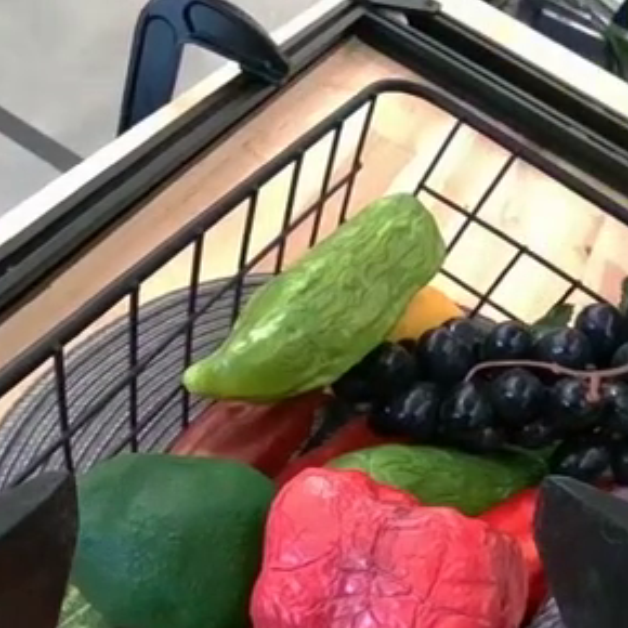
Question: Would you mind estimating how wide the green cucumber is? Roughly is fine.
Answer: 4cm

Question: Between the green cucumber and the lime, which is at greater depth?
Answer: the green cucumber

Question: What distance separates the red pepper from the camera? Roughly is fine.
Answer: 15cm

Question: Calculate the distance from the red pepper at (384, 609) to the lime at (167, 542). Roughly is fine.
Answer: 5cm

